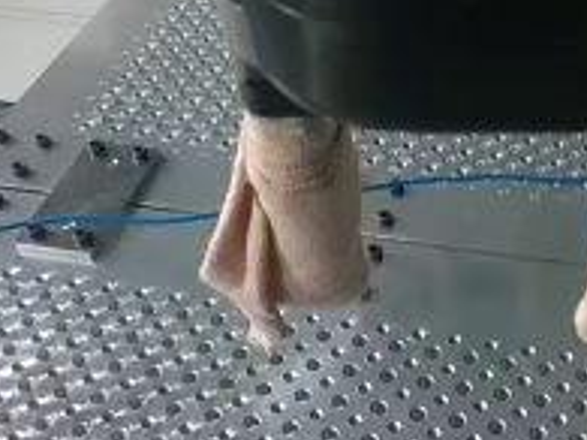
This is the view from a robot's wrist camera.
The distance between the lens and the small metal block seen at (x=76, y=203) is 59.2 cm.
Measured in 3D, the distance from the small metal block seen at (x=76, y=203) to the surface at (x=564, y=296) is 30.3 cm.
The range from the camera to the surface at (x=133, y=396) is 48.3 cm.
